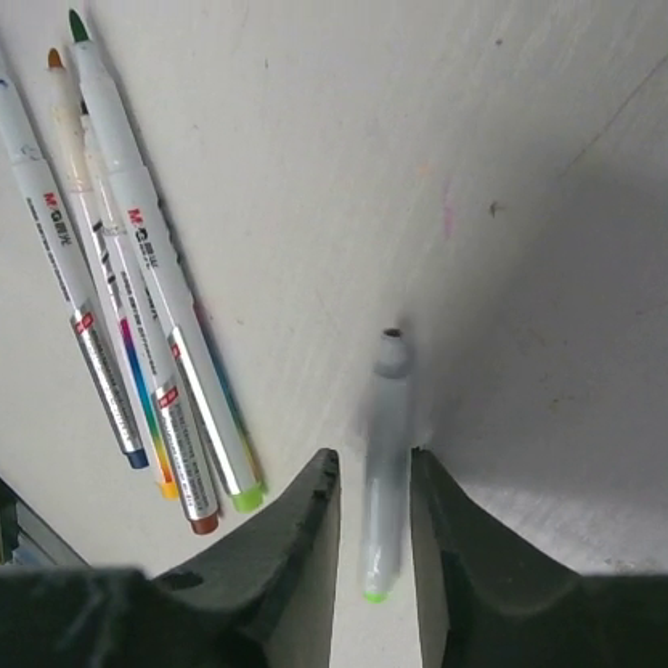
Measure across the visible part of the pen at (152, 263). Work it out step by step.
Physical span ≈ 1.0 cm
Edges: (139, 268), (177, 254)
Apparent span = √((177 - 139)² + (268 - 254)²) = 40 px
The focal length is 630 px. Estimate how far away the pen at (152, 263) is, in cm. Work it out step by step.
Distance = focal length · physical span / apparent span = 630 · 1.0 / 40 = 15.8 cm
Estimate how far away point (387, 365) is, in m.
0.14
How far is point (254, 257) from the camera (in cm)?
15.2
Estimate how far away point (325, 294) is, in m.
0.14
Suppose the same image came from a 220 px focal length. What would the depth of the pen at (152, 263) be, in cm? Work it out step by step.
Distance = focal length · physical span / apparent span = 220 · 1.0 / 40 = 5.5 cm
